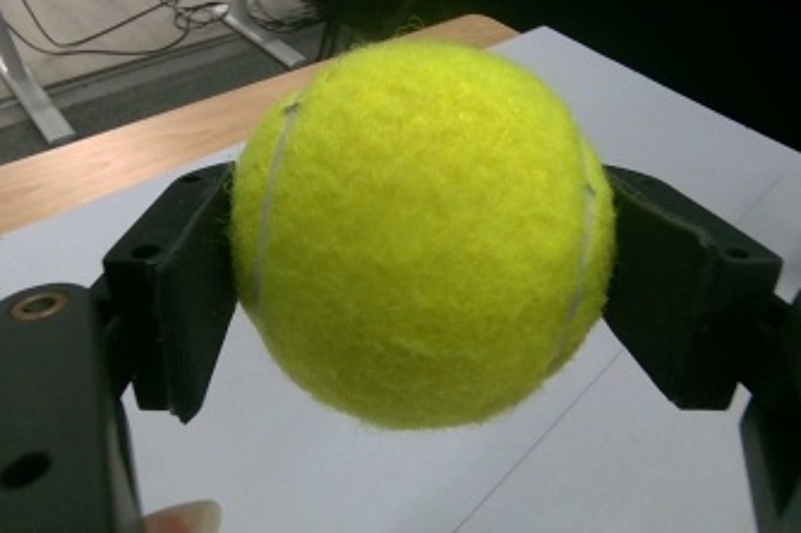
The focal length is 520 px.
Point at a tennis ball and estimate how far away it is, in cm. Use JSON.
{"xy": [423, 195], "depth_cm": 5.9}
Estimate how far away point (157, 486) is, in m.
0.23
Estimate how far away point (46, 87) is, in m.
1.65
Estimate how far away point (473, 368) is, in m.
0.06
